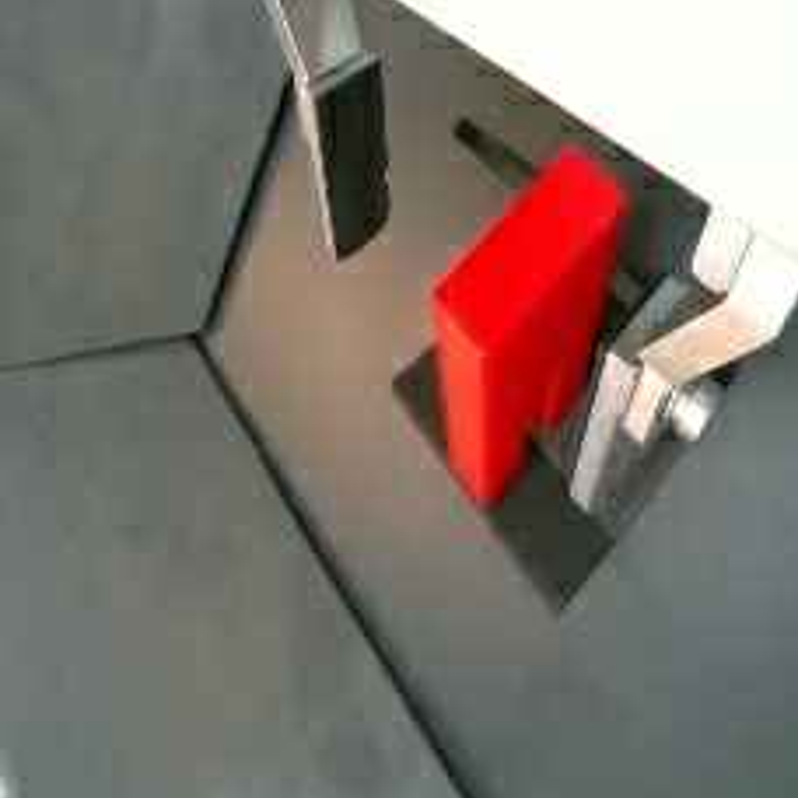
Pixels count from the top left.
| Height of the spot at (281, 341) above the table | 0 centimetres. |
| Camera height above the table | 26 centimetres. |
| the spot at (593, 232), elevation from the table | 9 centimetres. |
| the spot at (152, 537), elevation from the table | 6 centimetres. |
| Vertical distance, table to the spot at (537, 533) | 3 centimetres. |
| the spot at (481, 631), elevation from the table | 0 centimetres. |
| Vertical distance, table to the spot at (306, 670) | 4 centimetres. |
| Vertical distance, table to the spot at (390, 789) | 3 centimetres. |
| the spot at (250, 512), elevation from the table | 2 centimetres. |
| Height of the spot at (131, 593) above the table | 8 centimetres. |
